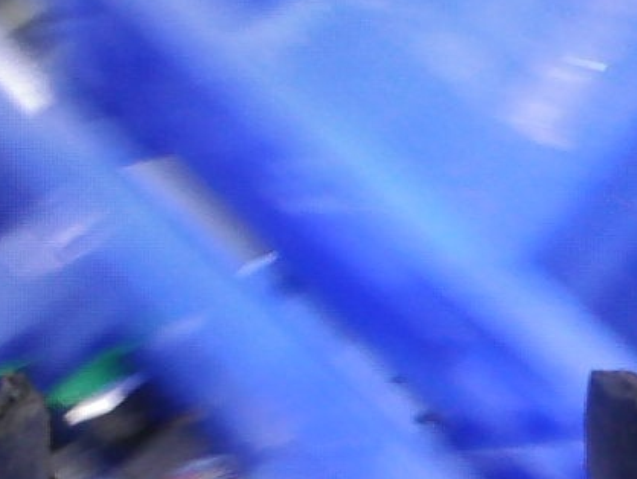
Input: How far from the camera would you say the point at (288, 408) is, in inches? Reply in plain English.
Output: In this image, the depth of the point at (288, 408) is roughly 8.3 in.
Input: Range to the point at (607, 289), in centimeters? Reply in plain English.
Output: The camera is separated from the point at (607, 289) by 36.9 cm.
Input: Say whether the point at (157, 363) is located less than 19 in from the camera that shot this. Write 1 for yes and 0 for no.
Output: 1
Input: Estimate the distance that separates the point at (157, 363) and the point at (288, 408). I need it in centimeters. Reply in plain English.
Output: The direct distance between the point at (157, 363) and the point at (288, 408) works out to 8.9 cm.
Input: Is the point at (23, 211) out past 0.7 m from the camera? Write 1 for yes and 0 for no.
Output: 0
